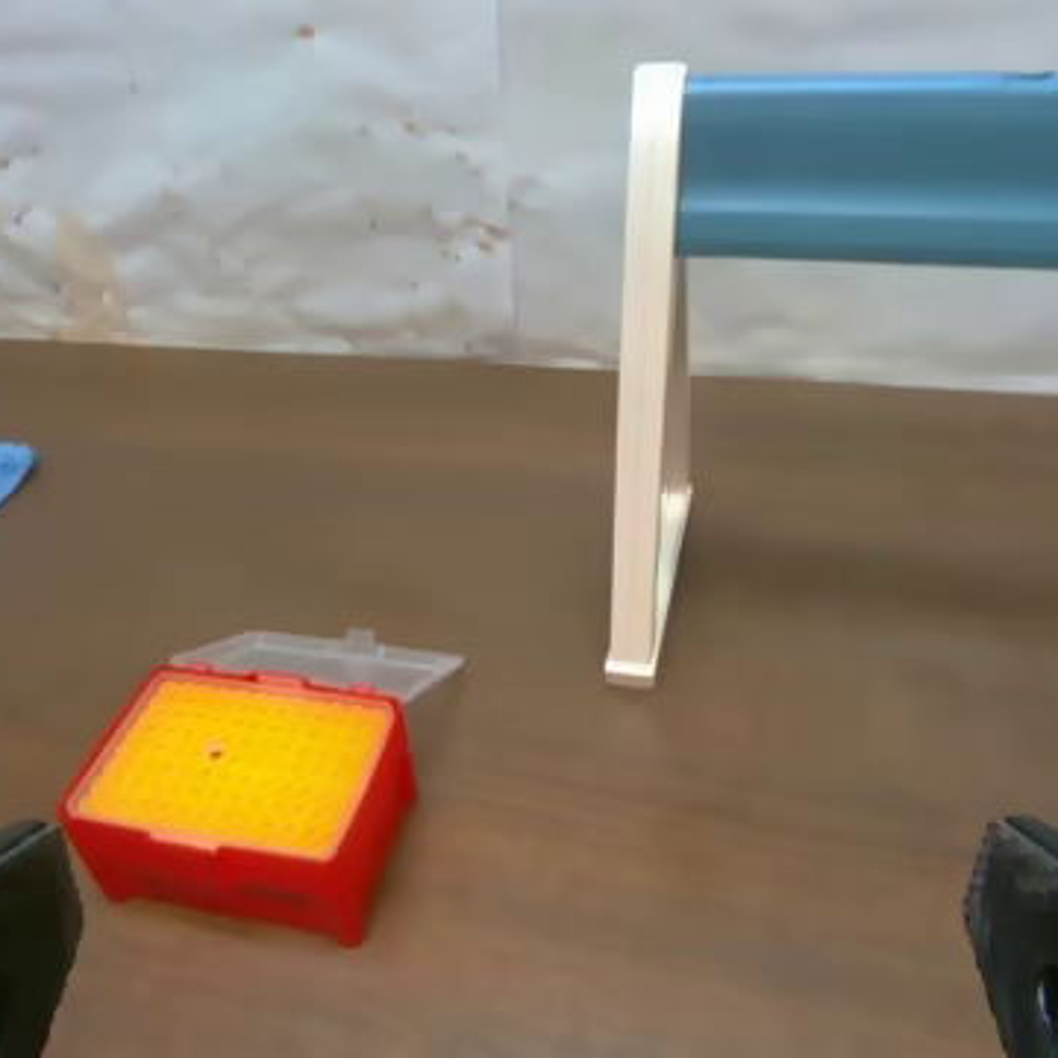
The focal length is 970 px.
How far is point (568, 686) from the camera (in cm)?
50.2
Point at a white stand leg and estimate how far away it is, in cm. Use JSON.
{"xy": [653, 354], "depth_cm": 42.2}
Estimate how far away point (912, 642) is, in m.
0.508
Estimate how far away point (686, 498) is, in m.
0.607
